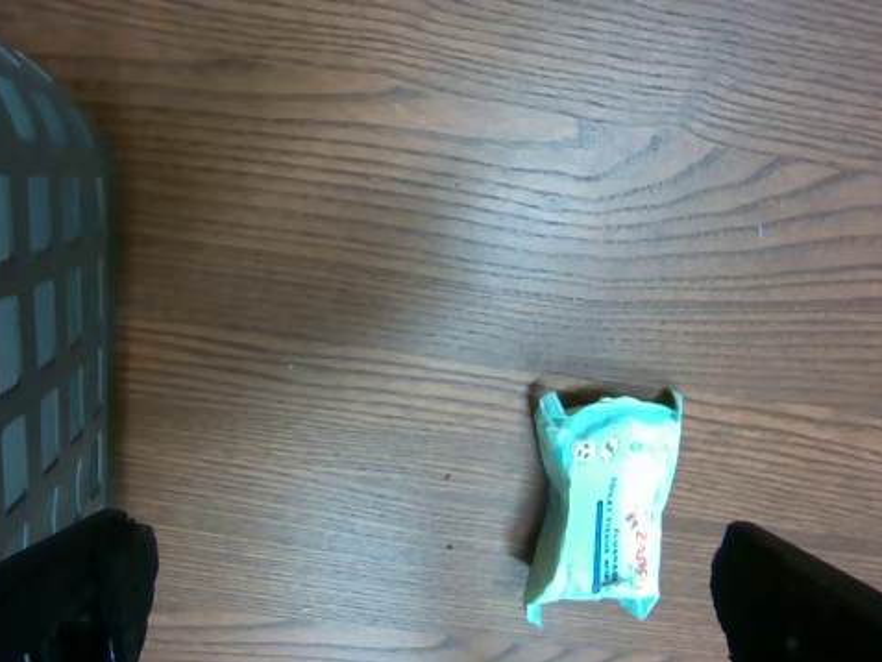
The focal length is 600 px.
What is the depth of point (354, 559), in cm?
32.6
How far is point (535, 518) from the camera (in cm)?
32.4
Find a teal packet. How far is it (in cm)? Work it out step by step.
Location: (607, 441)
Edges: (598, 598), (609, 398)
Size in the image = sqrt((609 - 598)**2 + (598 - 398)**2) = 200 px
Real size ~ 10.1 cm
Distance from the camera = focal length * real size / size in the image = 600 * 10.1 / 200 = 30.3 cm
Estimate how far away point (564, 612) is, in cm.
34.1
